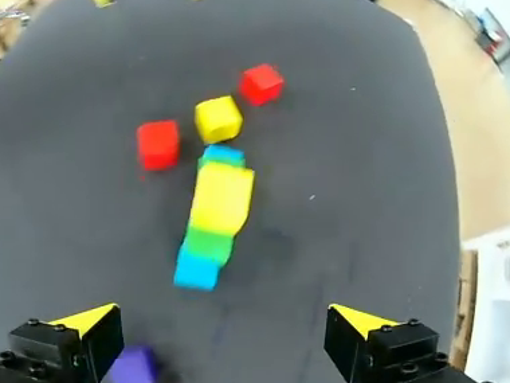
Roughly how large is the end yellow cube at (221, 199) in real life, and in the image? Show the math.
Real size ≈ 4.0 cm
Edges: (216, 232), (227, 166)
Apparent size = √((227 - 216)² + (232 - 166)²) = 67 px
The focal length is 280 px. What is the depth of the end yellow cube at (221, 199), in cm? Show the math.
Distance from the camera = focal length · real size / apparent size = 280 · 4.0 / 67 = 16.7 cm
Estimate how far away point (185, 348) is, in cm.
21.4
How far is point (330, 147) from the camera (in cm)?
29.1
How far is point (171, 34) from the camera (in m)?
0.305
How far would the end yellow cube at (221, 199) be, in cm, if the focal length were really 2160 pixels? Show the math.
Distance from the camera = focal length · real size / apparent size = 2160 · 4.0 / 67 = 129.0 cm
